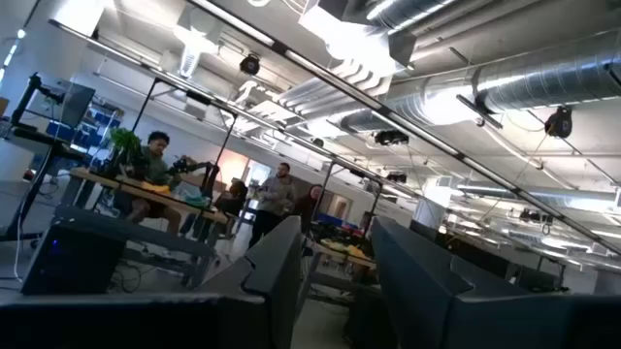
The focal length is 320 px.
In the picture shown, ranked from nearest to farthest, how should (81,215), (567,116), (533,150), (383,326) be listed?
(81,215) < (567,116) < (383,326) < (533,150)

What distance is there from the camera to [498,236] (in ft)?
16.353

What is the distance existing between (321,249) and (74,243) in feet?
7.654

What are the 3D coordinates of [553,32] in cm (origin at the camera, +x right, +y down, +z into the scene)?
(177.1, -106.7, 228.5)

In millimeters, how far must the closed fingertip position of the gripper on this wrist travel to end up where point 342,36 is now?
2923

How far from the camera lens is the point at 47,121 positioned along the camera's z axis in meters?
2.543

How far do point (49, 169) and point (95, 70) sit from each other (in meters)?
2.083

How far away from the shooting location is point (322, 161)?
539.4 centimetres

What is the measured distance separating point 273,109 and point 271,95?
10.47 inches

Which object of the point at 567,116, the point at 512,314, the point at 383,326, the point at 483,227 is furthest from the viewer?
the point at 483,227

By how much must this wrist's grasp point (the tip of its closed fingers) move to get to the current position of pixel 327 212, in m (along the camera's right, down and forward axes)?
(0.222, 0.542, 4.889)

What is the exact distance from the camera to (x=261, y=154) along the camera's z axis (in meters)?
5.126

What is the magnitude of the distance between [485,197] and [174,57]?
17.454ft

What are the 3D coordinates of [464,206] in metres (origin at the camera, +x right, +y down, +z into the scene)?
(2.483, 0.469, 5.131)

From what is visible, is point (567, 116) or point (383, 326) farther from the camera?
point (383, 326)

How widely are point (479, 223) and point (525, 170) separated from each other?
1.177 meters

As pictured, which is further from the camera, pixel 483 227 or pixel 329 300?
pixel 483 227

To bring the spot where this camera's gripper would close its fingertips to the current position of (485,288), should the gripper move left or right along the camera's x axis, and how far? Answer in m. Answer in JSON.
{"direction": "right", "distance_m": 0.023}

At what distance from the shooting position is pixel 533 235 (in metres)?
4.774

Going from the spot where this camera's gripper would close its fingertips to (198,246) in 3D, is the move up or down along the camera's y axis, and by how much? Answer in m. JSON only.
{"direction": "down", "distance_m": 0.620}

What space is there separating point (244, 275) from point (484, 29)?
3.101m

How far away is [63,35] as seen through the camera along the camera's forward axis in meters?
3.904

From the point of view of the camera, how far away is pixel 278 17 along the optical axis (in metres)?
3.228

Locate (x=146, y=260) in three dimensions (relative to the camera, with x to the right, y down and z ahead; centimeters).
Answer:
(-150.6, 74.9, 281.8)

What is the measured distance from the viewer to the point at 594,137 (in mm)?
3116

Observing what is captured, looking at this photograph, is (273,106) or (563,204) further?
(273,106)

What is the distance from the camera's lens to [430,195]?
17.226 feet
